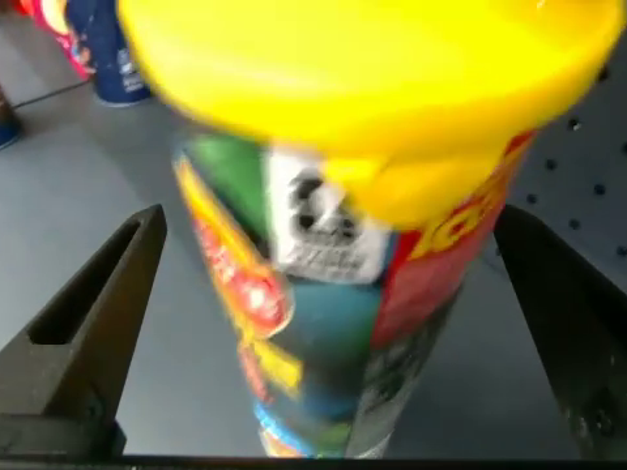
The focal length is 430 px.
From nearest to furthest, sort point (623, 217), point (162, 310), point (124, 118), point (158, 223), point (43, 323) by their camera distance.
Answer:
1. point (43, 323)
2. point (158, 223)
3. point (623, 217)
4. point (162, 310)
5. point (124, 118)

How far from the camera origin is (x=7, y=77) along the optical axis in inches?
17.57

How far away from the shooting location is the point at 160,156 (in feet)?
1.193

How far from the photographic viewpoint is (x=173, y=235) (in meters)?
0.304

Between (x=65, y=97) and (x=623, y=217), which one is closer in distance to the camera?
(x=623, y=217)

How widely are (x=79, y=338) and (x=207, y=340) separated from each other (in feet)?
0.592

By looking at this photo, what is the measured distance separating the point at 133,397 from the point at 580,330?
215 mm

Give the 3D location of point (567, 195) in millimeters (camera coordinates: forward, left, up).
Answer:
(236, -137, 21)

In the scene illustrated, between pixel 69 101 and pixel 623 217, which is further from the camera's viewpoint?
pixel 69 101

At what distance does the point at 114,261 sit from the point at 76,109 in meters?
0.376

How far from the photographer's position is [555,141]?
0.231 m

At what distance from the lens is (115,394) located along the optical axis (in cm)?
8.9

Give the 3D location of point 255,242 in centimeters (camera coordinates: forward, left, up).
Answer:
(7.1, 1.0, -0.1)

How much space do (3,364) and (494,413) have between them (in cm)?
22.6

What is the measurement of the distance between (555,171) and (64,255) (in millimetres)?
310

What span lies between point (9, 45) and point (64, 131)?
0.229 m

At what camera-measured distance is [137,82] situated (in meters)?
0.391

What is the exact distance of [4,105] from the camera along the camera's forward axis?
354 mm

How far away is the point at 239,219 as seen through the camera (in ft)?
0.226

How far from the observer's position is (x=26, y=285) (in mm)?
271

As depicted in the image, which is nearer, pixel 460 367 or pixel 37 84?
pixel 460 367

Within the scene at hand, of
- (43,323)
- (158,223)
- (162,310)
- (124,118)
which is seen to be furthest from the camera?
(124,118)

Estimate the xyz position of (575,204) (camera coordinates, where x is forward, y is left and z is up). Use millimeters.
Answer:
(235, -140, 16)
